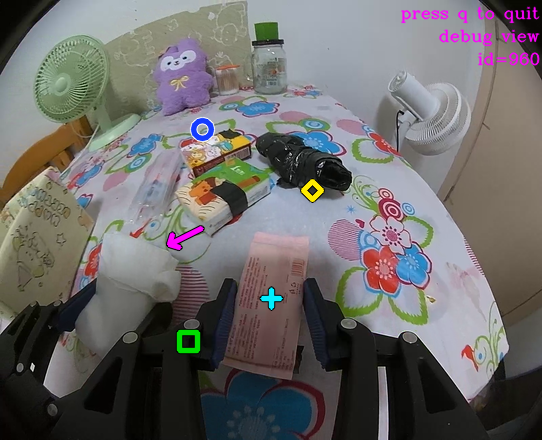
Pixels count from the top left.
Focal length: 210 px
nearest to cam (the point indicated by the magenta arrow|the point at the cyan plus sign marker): the point at the cyan plus sign marker
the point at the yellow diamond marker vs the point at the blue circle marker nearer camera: the point at the yellow diamond marker
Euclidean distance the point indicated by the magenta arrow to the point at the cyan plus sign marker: 10.6 cm
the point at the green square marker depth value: 6.7 cm
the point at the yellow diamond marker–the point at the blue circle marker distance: 23.0 cm
